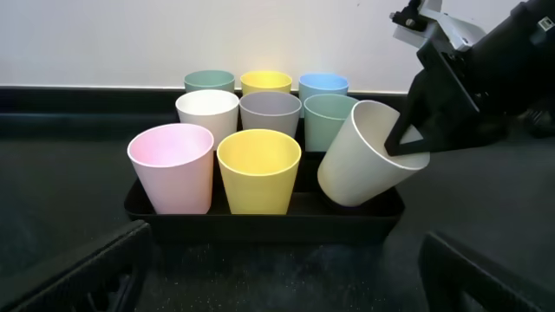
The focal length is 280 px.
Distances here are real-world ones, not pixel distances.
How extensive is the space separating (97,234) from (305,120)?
0.850 feet

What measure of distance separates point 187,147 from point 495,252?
326 mm

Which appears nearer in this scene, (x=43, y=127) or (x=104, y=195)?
(x=104, y=195)

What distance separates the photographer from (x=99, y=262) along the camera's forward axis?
7.6cm

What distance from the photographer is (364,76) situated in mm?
489

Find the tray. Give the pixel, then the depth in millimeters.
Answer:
[259,227], 262 millimeters

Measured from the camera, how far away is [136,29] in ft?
1.488

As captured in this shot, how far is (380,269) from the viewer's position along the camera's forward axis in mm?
254

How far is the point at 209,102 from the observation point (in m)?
0.377

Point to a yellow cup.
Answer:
(258, 169)

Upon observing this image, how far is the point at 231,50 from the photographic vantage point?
1.529 feet

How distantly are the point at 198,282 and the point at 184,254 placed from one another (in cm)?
3.4

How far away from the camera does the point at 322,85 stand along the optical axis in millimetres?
457

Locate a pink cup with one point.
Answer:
(172,165)

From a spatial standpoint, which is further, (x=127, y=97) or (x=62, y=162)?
(x=127, y=97)

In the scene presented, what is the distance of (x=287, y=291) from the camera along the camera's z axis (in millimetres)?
233

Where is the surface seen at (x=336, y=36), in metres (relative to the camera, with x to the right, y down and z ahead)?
(0.103, -0.192, 0.448)

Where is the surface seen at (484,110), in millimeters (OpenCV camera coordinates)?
(130, -28, 170)

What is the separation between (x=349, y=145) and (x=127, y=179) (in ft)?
0.917
